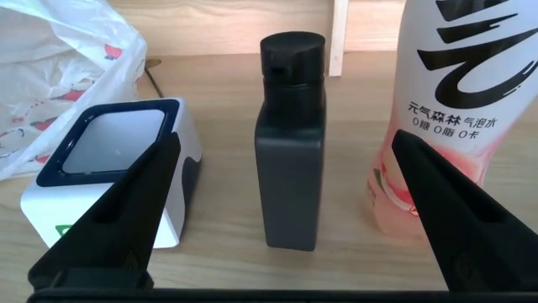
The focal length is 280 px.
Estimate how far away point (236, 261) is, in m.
0.201
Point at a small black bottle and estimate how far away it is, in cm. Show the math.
Position in the image: (291, 151)
Endpoints: (255, 138), (324, 142)
Span in the image = √((324 - 255)² + (142 - 138)²) = 69 px
Actual span ≈ 3.3 cm
Distance from the camera = focal length · actual span / span in the image = 280 · 3.3 / 69 = 13.4 cm
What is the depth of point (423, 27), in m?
0.115
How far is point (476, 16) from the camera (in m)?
0.101
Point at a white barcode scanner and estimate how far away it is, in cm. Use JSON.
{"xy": [113, 168], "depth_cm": 19.3}
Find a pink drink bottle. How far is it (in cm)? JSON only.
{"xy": [450, 126], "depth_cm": 12.8}
